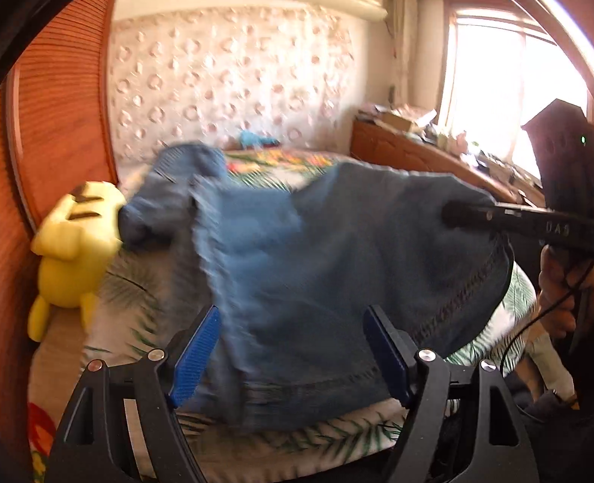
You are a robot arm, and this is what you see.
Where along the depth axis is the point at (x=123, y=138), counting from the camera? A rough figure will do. The photo places the point at (x=123, y=138) at a depth of 1.5 m.
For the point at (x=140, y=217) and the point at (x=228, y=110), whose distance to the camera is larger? Between the point at (x=140, y=217) and the point at (x=228, y=110), the greater distance from the camera belongs to the point at (x=228, y=110).
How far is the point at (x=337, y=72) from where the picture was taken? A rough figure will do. From the viewpoint of this photo, the point at (x=337, y=72) is 1.8 m away.
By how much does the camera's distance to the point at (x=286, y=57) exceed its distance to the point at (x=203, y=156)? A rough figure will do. The depth gap between the point at (x=203, y=156) and the farther point at (x=286, y=57) is 1.2 m.
